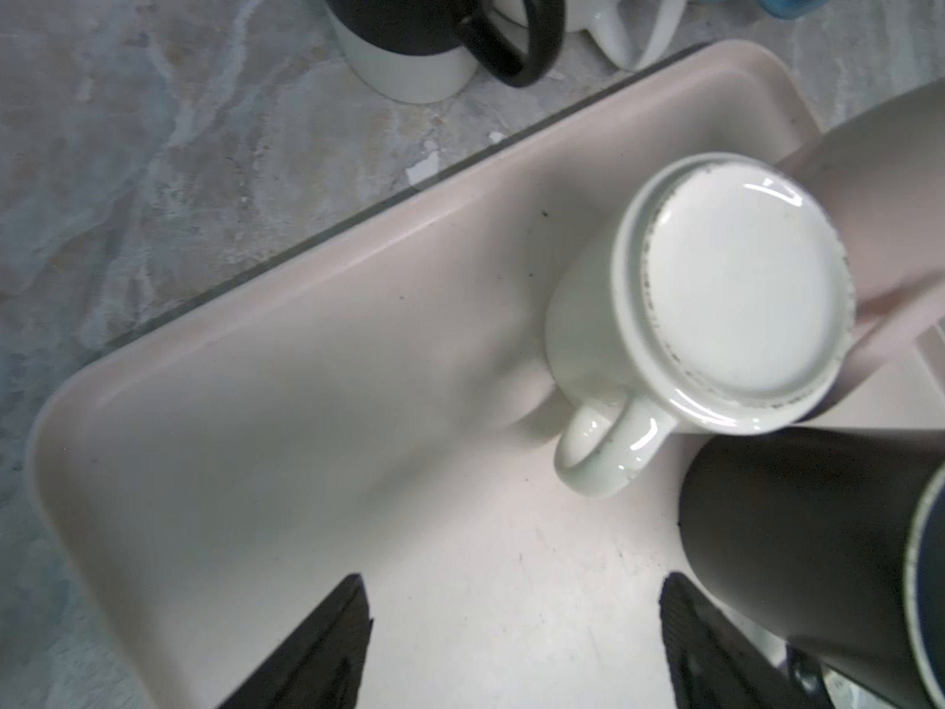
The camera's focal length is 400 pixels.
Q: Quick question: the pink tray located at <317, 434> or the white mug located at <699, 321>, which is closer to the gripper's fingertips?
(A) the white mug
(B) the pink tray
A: A
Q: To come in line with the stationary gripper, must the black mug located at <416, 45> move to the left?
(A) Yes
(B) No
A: B
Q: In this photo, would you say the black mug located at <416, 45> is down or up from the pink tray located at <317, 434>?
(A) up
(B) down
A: A
